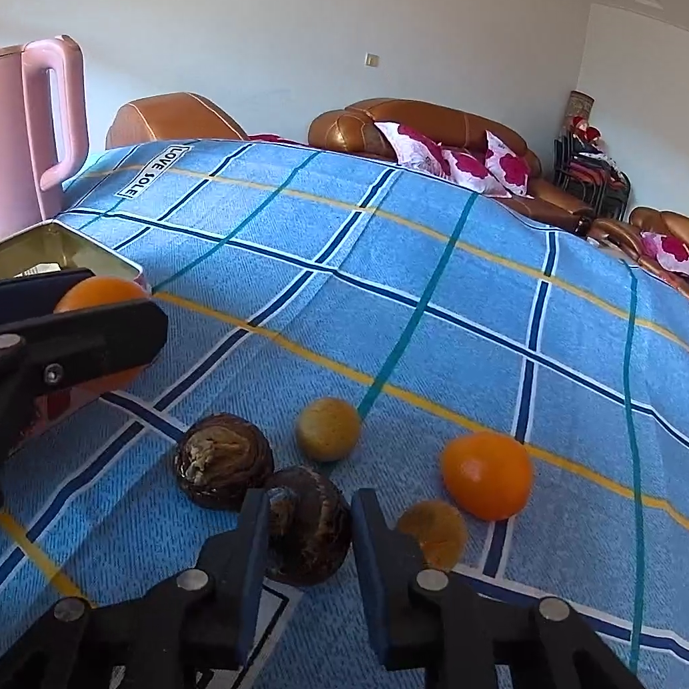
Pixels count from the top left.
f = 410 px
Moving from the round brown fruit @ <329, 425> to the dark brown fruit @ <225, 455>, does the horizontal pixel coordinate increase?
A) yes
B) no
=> B
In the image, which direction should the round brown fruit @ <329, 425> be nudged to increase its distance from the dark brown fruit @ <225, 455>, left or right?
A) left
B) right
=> B
